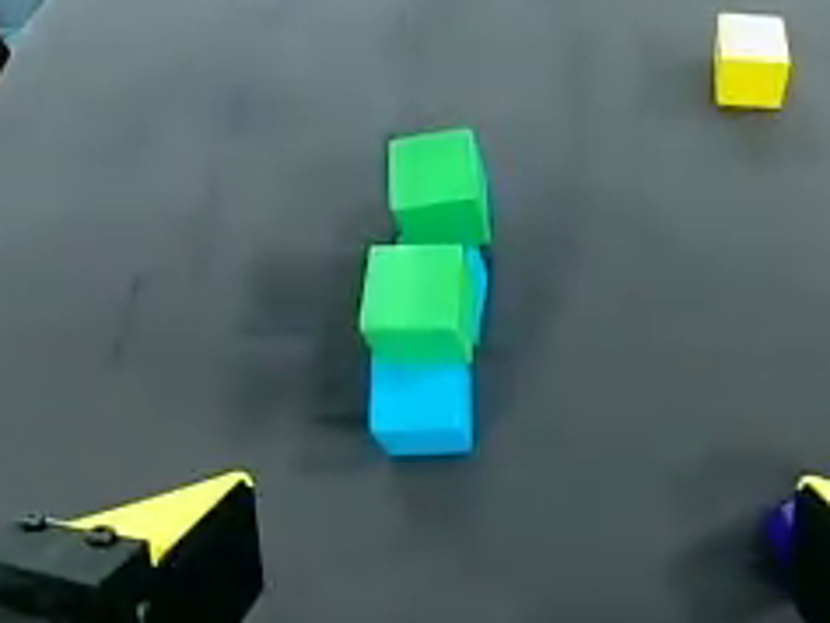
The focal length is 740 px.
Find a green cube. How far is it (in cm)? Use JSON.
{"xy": [411, 281], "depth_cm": 22.5}
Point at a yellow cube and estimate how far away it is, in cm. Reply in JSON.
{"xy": [747, 43], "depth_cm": 30.4}
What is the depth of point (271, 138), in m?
0.345
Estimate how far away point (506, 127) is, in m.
0.332
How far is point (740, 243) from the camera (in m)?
0.286
